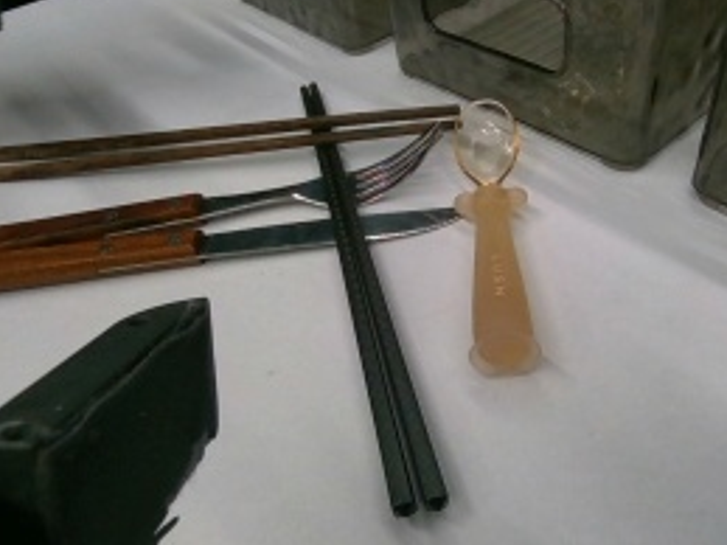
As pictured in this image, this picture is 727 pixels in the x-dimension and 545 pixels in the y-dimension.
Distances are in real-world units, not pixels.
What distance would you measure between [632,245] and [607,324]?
0.123ft

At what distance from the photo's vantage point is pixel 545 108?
0.248 meters

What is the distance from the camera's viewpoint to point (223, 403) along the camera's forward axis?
0.648 feet

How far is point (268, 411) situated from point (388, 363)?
0.040 m

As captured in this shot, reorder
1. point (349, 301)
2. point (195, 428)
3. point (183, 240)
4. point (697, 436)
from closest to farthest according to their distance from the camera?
point (195, 428) < point (697, 436) < point (349, 301) < point (183, 240)

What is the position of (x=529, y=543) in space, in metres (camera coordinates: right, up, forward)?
(0.041, -0.067, 0.145)

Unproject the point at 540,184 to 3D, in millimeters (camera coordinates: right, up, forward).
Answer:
(71, 35, 238)

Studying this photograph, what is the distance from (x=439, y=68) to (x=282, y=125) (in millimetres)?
81

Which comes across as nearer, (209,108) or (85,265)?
(85,265)

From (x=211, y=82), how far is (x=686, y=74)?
9.97 inches

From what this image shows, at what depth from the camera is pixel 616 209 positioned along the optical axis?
8.66 inches

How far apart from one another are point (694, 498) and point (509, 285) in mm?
78

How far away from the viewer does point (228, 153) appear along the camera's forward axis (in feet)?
0.971

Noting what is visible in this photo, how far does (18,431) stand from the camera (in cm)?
6.2

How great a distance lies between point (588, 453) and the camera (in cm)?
15.7

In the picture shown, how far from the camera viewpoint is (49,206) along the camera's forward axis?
30.0 cm

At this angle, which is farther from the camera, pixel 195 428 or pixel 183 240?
pixel 183 240

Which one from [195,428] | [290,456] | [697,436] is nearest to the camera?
[195,428]

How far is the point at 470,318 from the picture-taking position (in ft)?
0.654

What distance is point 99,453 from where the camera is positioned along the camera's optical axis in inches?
2.63

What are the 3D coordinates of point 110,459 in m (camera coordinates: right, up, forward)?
(-0.027, -0.020, 0.069)

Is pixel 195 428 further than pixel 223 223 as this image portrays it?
No
